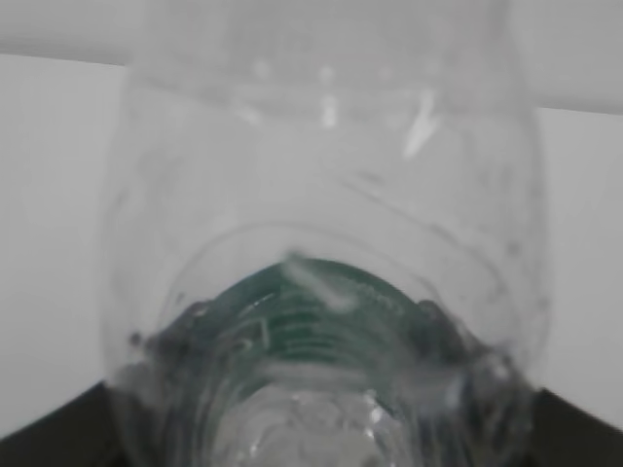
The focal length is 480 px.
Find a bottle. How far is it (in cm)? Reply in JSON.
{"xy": [384, 238], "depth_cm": 26.0}
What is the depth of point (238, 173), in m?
0.292
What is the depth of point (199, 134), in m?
0.318
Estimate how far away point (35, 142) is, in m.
0.306
